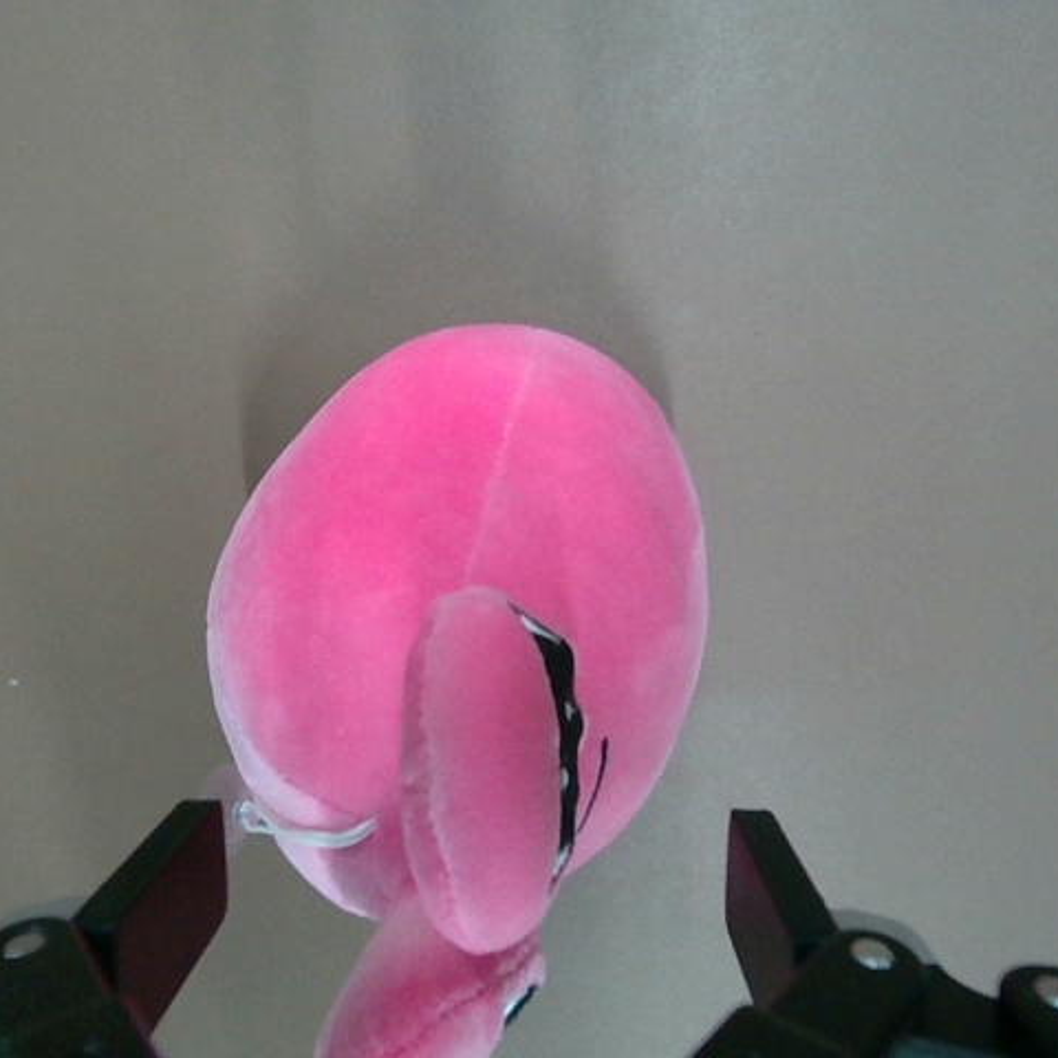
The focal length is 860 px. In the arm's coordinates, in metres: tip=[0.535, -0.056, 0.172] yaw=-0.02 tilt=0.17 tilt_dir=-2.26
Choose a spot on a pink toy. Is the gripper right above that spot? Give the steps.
Pink toy: at (459, 611)
Where the gripper would land: (477, 861)
Gap right in the image: about 0.000 m
Gap up in the image: about 0.051 m
Image right, in the arm's axes = (cos(yaw), sin(yaw)) = (cos(-0.02), sin(-0.02)) = (1.000, -0.020)
Image up, in the arm's axes = (-sin(yaw), cos(yaw)) = (0.020, 1.000)
Move = gap right * image right + gap up * image up = 0.000 * (1.000, -0.020) + 0.051 * (0.020, 1.000) = (0.001, 0.051) m
New position = tip + move = (0.535, -0.056) + (0.001, 0.051) = (0.536, -0.005) m
Distance to move = sqrt(0.001^2 + 0.051^2) = 0.051 m
Lined up (within 0.02 m)? 0.051 >= 0.02, so no
